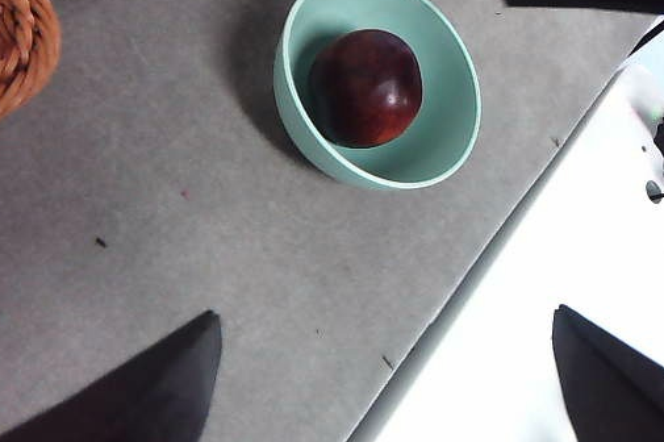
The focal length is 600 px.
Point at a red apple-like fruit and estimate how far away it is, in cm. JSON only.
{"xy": [366, 82], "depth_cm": 30.1}
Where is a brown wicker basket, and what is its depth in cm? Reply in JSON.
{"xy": [8, 29], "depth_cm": 21.6}
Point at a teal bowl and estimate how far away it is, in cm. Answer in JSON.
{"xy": [347, 1], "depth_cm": 34.2}
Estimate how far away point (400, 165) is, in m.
0.34
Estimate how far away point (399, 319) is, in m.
0.34
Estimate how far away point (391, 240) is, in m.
0.35
